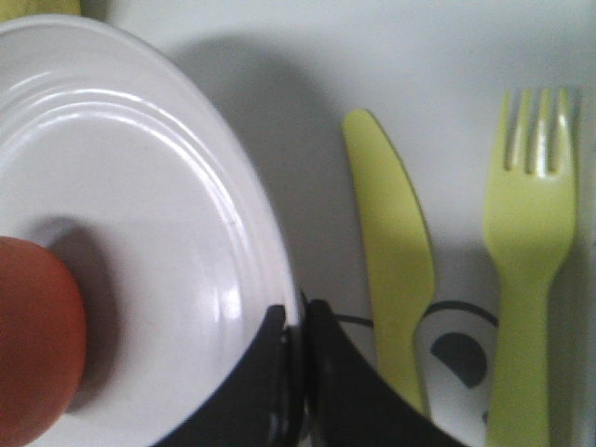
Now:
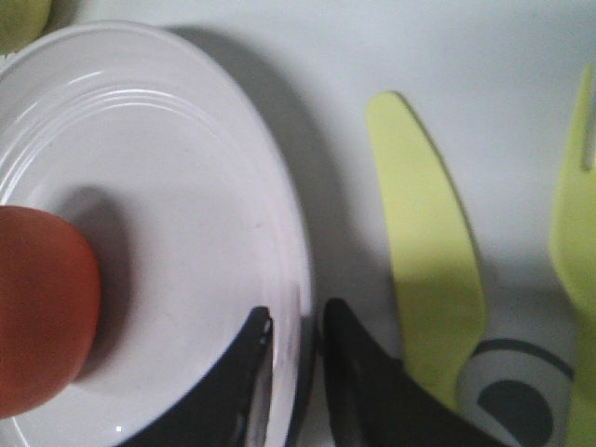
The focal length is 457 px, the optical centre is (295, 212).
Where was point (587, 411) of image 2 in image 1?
[509, 350]
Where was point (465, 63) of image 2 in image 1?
[419, 88]
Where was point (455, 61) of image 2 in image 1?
[412, 87]
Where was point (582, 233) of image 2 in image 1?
[504, 217]
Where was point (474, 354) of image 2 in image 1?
[427, 313]
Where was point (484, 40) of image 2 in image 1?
[434, 70]
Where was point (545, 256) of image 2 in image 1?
[479, 236]
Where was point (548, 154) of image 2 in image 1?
[480, 158]
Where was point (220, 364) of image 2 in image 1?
on the gripper
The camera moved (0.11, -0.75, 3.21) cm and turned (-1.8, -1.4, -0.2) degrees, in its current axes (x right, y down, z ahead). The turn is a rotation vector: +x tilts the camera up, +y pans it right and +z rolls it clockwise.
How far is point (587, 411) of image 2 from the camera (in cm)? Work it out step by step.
Same point in image 1: (509, 350)
Lens distortion: small
Corrected for the turn = (509, 350) rotated by (1.8, 1.4, 0.2) degrees = (520, 337)
Parallax in y = 337 - 411 = -74 px
Pixels from centre = 337 - 212 = 125 px
Depth = (focal length * move down - pixels from centre * move ahead) / parallax = (457 * (-0.75) - 125 * 3.21) / (-74) = (-342.75 - 401.25) / (-74) = -744 / (-74) = 10.1 cm
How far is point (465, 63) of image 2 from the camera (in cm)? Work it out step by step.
Same point in image 1: (419, 88)
Lens distortion: small
Corrected for the turn = (419, 88) rotated by (1.8, 1.4, 0.2) degrees = (433, 72)
Parallax in x = 433 - 465 = -32 px
Pixels from centre = 433 - 295 = 138 px
Depth = (focal length * move right - pixels from centre * move ahead) / parallax = (457 * 0.11 - 138 * 3.21) / (-32) = (50.27 - 442.98) / (-32) = -392.71 / (-32) = 12.3 cm
